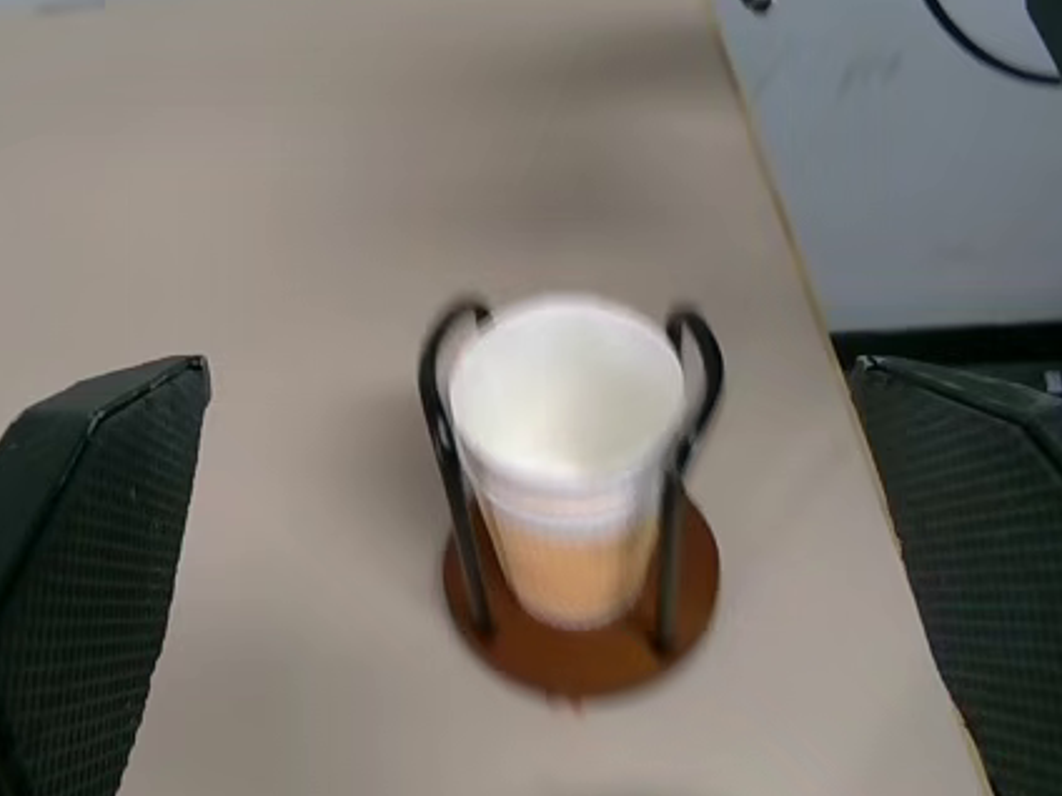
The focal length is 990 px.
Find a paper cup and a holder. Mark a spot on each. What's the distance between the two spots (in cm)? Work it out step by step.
Paper cup: at (567, 396), depth ≈ 30.6 cm
Holder: at (622, 654), depth ≈ 34.6 cm
Gap in the image plane ≈ 9.8 cm
Depth gap = 34.6 - 30.6 = 4.0 cm
Distance = √(gap in the image plane² + depth gap²) = √(9.8² + 4.0²) = 10.6 cm
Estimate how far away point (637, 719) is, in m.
0.336
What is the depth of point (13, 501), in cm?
6.8
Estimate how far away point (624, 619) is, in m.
0.354
